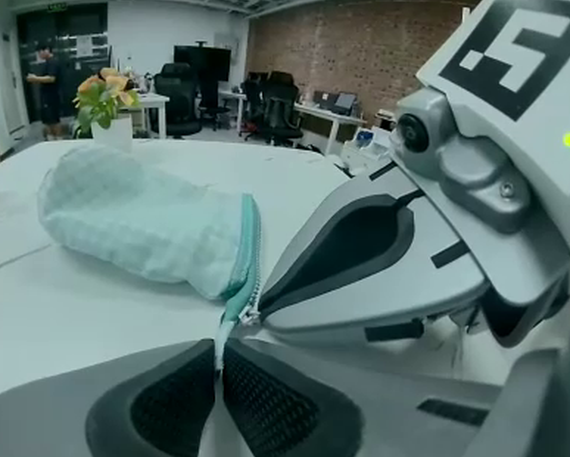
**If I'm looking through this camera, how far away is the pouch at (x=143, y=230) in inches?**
4.8

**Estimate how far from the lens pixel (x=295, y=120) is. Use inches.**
113.7

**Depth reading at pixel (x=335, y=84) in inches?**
111.3

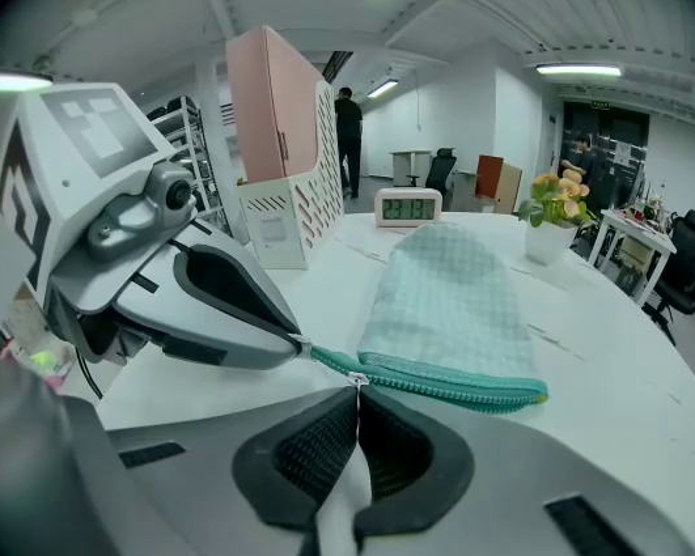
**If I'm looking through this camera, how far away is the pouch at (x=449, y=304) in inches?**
6.2

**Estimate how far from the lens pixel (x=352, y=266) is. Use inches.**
11.1

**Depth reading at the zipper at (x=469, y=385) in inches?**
4.2

